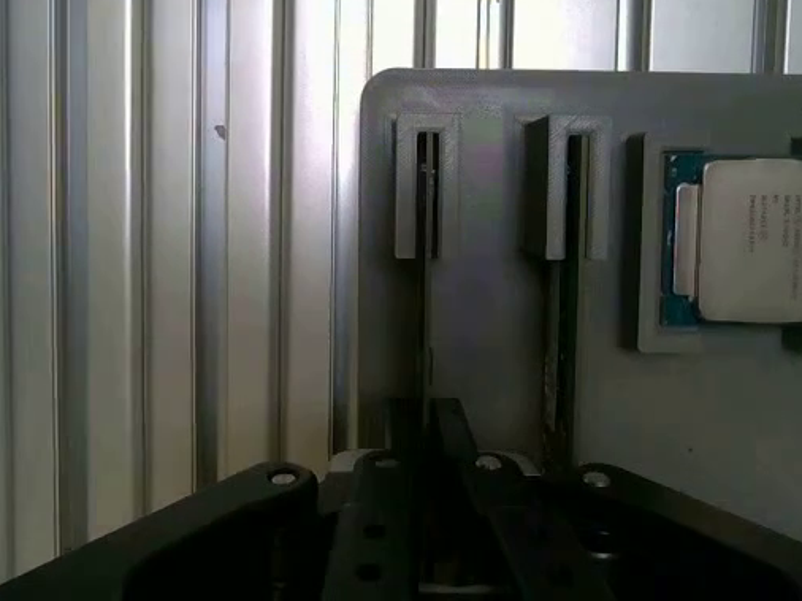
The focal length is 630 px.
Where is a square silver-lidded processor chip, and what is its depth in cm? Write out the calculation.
Position in the image: (766, 240)
Opposite edges: (769, 322), (776, 159)
Span in the image = sqrt((776 - 769)**2 + (322 - 159)**2) = 163 px
True span ~ 4.2 cm
Depth = focal length * true span / span in the image = 630 * 4.2 / 163 = 16.2 cm
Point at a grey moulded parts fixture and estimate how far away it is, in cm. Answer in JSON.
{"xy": [503, 316], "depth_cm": 17.2}
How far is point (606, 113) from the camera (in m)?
0.169
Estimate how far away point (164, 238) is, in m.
0.180
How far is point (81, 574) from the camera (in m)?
0.074
